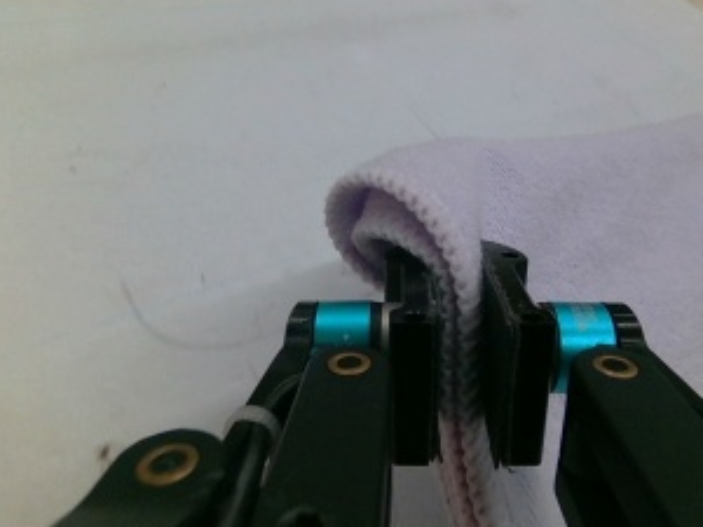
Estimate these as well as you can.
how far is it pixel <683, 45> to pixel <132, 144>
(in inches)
Roughly 14.8 inches in a straight line.

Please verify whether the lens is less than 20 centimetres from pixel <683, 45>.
no

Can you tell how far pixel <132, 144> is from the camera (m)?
Close to 0.212 metres.

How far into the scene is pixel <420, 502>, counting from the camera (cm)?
Approximately 13.7 centimetres.

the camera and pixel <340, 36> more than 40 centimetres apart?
no

